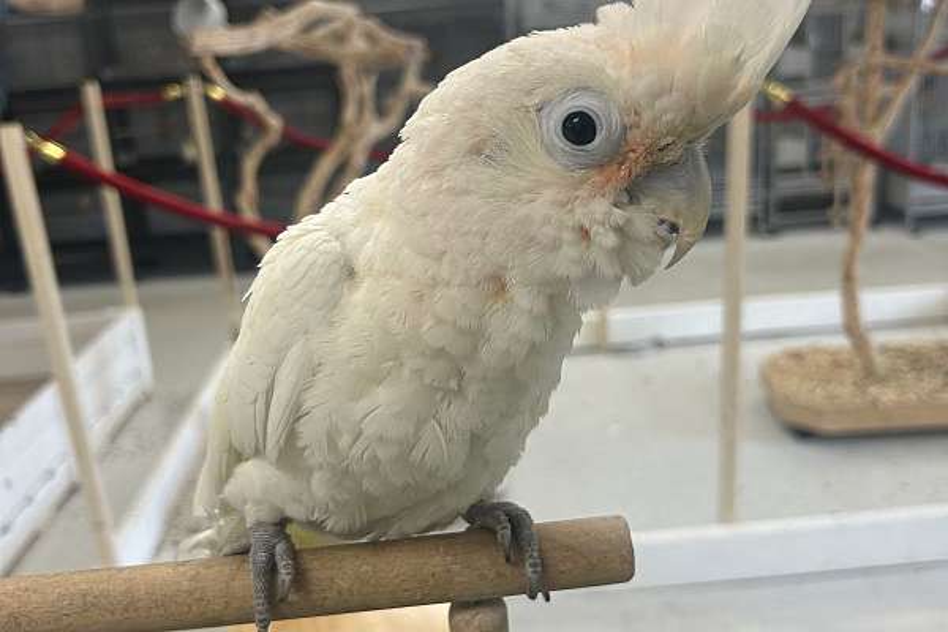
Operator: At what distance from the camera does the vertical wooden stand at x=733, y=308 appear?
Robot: 1581 mm
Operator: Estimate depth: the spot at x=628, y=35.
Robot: 816 mm
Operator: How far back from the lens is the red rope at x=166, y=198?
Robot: 1725 mm
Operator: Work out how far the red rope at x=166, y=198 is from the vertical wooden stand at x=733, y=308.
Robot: 772 mm
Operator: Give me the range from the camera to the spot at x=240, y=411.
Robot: 993 mm
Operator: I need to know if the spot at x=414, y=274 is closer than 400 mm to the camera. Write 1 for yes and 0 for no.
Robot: 0
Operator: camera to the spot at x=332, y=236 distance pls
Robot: 937 mm
